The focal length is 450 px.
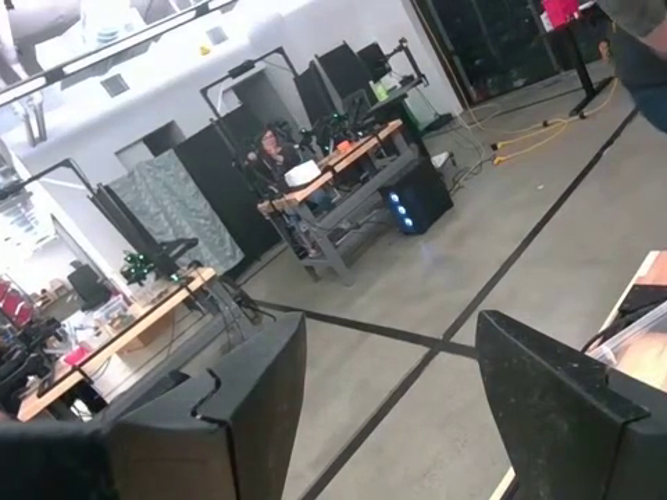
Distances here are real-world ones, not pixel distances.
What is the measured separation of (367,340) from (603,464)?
2832 mm

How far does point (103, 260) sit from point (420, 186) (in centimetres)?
275.5

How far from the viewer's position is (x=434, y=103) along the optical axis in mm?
5453

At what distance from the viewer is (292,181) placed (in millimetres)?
3656

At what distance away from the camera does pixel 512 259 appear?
273.6cm

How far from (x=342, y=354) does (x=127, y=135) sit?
3.32 m

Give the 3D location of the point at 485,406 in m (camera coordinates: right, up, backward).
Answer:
(0.639, -0.656, -1.844)

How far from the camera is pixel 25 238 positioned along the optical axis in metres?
3.69

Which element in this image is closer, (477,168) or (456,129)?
(477,168)

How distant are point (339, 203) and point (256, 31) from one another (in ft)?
7.86

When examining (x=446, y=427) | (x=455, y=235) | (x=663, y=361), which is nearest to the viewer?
(x=663, y=361)

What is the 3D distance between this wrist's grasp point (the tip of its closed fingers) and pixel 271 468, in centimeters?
4.5

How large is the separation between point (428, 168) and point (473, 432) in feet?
8.30

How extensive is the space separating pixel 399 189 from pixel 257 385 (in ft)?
12.22

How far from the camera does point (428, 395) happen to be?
209.3cm

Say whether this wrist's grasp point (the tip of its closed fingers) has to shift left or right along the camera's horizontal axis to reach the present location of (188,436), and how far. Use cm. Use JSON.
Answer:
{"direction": "left", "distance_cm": 3.1}

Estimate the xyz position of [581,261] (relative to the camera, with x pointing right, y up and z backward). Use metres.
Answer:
(1.328, -0.063, -2.329)

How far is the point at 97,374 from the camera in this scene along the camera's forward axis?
2718 mm

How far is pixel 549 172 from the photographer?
348.1cm

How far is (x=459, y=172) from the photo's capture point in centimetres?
466.1

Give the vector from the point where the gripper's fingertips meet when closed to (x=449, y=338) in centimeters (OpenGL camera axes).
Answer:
(61.1, -45.5, -228.5)

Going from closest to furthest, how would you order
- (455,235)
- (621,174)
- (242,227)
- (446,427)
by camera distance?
(446,427) → (621,174) → (455,235) → (242,227)

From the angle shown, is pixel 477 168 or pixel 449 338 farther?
pixel 477 168

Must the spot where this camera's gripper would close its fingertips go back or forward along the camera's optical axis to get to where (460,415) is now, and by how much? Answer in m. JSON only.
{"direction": "forward", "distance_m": 1.764}

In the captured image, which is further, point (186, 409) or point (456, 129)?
point (456, 129)

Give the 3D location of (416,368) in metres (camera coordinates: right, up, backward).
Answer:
(0.434, -0.620, -2.325)

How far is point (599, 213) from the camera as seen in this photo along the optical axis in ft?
8.60
